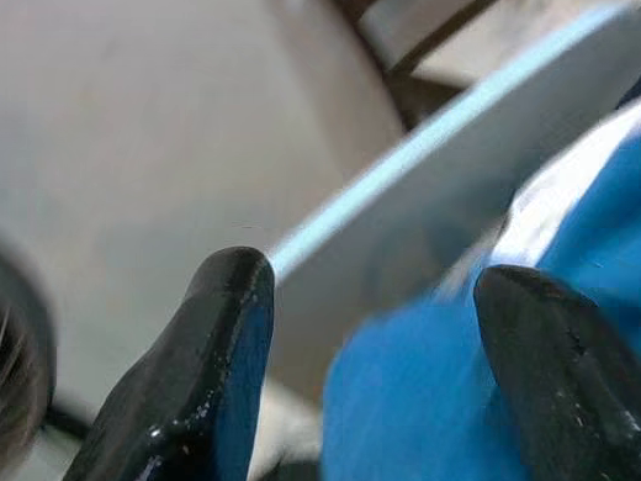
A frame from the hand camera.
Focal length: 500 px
Need depth of the point at (382, 72) from the camera.
86.6 cm

Identify the one closer to the camera: the point at (566, 116) or the point at (204, 68).
the point at (566, 116)

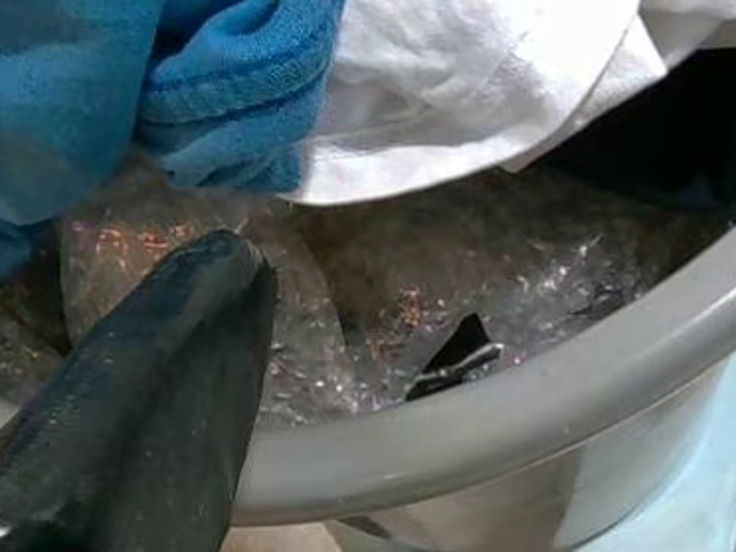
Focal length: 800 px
Need depth of the point at (133, 386) from the camera.
6.9 cm

Identify the one closer to the camera: the point at (513, 458) or the point at (624, 471).
the point at (513, 458)

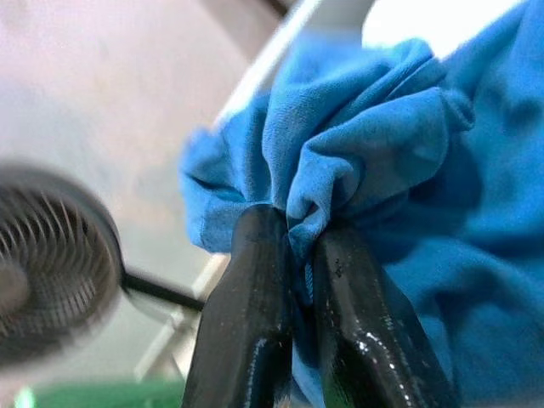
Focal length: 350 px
Need depth of the point at (136, 284) from the camera.
58.6 cm

Identify the one closer to the camera: the point at (161, 291) or the point at (21, 269).
the point at (21, 269)

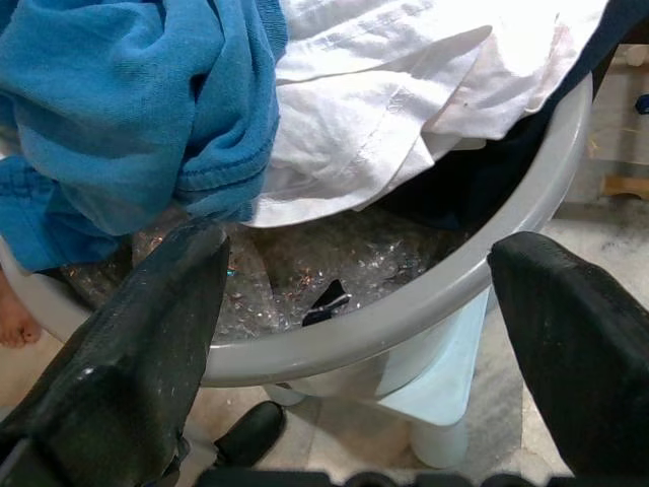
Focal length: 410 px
Need depth of the point at (464, 280) from the camera.
13.4 cm

Identify the one closer to the camera: the point at (523, 72) or the point at (614, 204).
the point at (523, 72)

